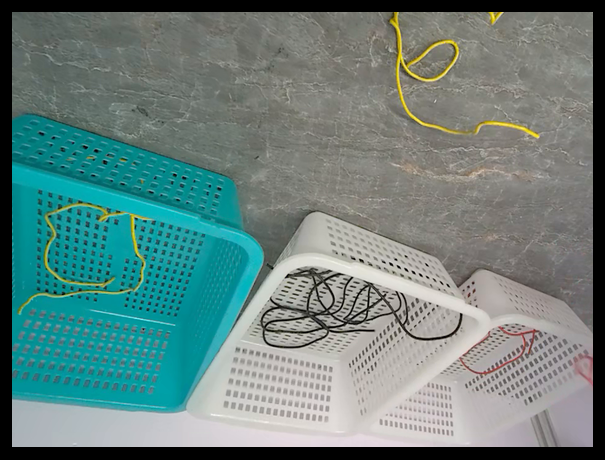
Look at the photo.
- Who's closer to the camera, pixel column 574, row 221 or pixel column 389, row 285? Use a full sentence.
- Of pixel column 574, row 221 and pixel column 389, row 285, the lower depth value goes to pixel column 389, row 285.
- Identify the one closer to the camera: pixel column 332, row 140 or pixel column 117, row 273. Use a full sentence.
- Comparing how far pixel column 332, row 140 and pixel column 117, row 273 are from the camera, the nearer is pixel column 332, row 140.
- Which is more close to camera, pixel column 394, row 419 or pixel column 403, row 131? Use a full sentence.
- Between pixel column 394, row 419 and pixel column 403, row 131, the one closer to the camera is pixel column 403, row 131.
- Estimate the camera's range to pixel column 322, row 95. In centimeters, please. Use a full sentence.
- Pixel column 322, row 95 has a depth from the camera of 38.8 centimetres.
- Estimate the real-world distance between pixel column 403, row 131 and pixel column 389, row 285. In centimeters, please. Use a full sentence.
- A straight line from pixel column 403, row 131 to pixel column 389, row 285 would be 14.8 centimetres long.
